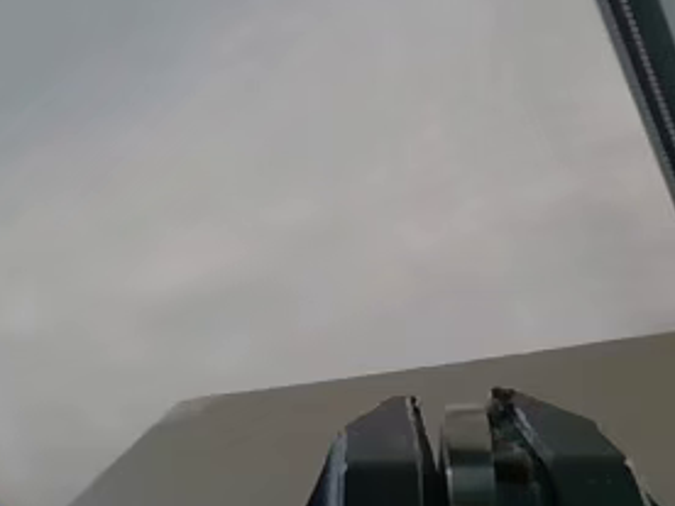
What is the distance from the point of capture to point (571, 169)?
0.858m

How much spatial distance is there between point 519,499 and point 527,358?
2.153ft

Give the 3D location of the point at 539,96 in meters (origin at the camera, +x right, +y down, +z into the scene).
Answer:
(0.175, -0.135, 0.846)

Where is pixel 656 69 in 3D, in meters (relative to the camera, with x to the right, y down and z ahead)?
(0.250, -0.143, 0.761)

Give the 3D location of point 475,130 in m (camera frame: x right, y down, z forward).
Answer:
(0.127, -0.110, 0.888)

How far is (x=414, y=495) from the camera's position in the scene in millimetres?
73

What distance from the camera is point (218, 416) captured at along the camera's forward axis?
896 millimetres

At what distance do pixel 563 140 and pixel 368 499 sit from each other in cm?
81.1

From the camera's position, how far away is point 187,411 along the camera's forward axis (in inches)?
37.11

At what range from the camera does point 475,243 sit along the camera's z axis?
3.077 feet

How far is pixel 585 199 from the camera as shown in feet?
2.818

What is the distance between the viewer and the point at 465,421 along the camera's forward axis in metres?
0.085

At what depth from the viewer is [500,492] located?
0.075 m

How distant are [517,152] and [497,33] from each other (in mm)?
107

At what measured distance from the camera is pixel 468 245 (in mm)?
945
